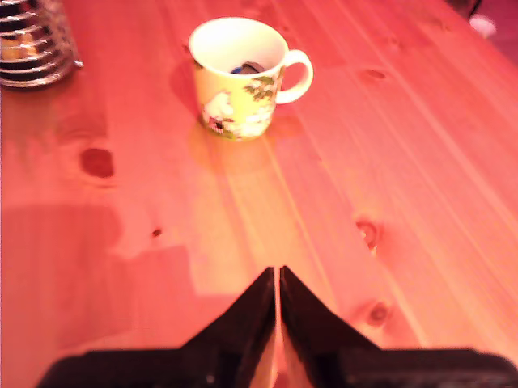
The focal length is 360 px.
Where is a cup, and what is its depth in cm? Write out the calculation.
Location: (238, 103)
Edge pixels: (195, 29), (274, 108)
Size in the image = √((274 − 195)² + (108 − 29)²) = 112 px
True size ≈ 9.3 cm
Depth = focal length × true size / size in the image = 360 × 9.3 / 112 = 29.9 cm
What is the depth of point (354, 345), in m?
0.077
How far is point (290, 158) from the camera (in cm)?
34.4
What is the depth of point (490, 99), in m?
0.427
